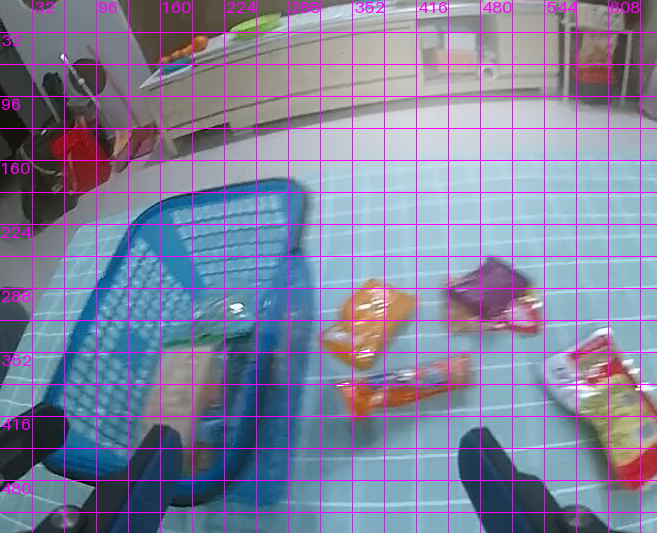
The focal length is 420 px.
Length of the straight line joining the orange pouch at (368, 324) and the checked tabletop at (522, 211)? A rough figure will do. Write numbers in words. twenty-three centimetres
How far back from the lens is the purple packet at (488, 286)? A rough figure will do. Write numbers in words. thirty-five centimetres
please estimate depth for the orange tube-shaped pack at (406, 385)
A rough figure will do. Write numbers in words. thirty centimetres
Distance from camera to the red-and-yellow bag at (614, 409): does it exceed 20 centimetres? yes
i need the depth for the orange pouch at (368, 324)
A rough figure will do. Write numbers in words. thirty-six centimetres
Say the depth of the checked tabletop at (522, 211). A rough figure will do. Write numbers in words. forty-three centimetres
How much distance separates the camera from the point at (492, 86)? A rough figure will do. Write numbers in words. one hundred forty-five centimetres
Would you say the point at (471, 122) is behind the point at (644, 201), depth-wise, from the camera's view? yes
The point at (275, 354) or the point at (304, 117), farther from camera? the point at (304, 117)
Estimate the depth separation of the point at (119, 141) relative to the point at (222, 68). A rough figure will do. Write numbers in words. thirty-nine centimetres
